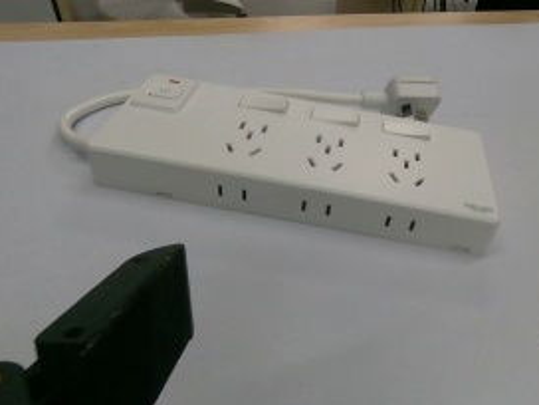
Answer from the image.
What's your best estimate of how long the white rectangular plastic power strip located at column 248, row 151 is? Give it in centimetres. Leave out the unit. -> 21.2
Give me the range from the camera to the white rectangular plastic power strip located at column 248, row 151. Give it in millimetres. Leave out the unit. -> 227
